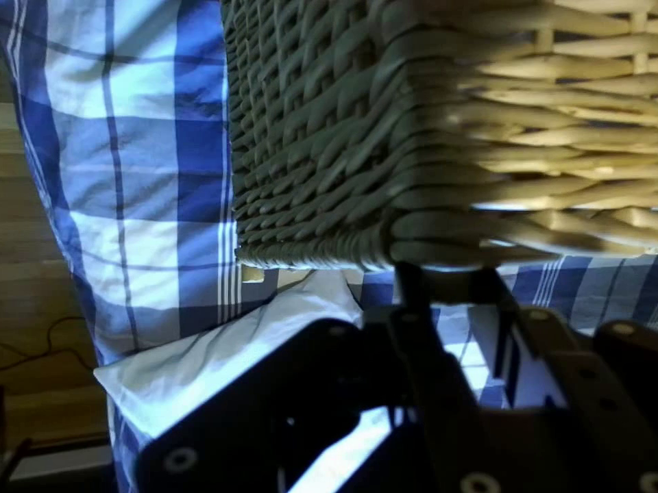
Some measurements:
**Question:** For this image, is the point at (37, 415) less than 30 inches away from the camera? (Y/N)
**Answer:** N

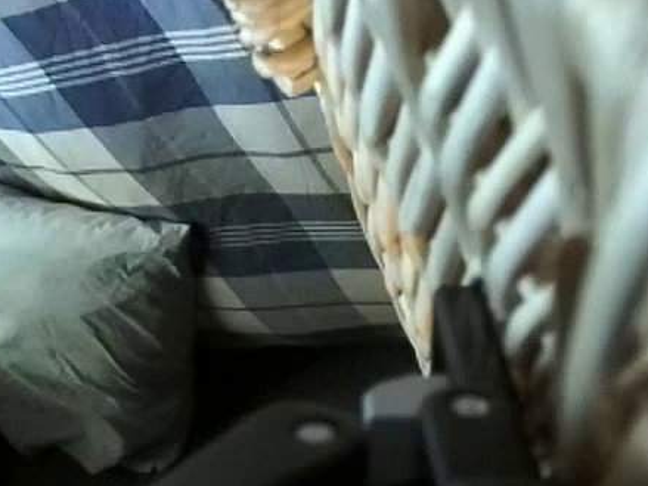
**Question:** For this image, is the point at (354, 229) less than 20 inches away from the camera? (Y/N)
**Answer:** N

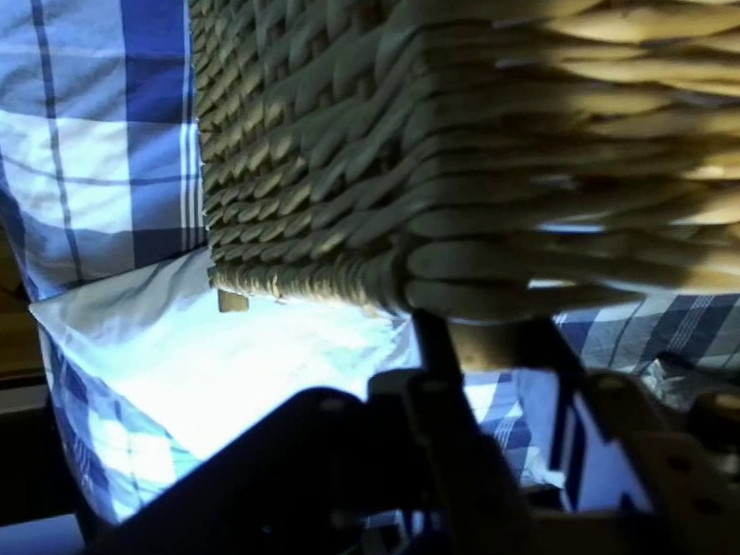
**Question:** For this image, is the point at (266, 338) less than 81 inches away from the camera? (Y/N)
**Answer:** Y

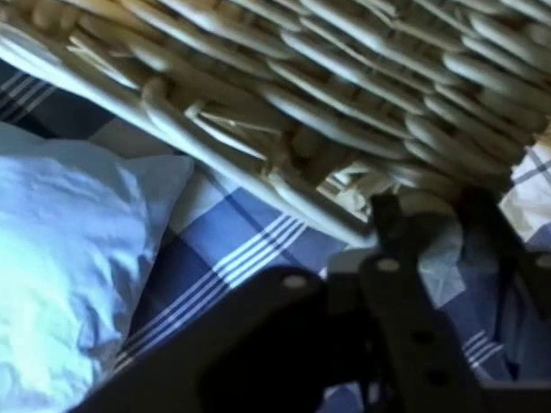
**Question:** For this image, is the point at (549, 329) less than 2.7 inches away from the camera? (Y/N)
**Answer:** N

